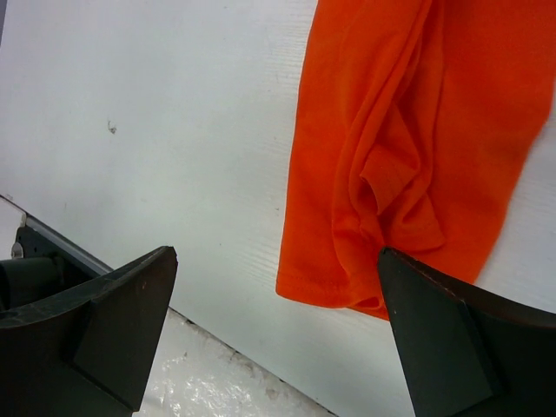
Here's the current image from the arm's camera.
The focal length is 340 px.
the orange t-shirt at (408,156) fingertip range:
9.6 centimetres
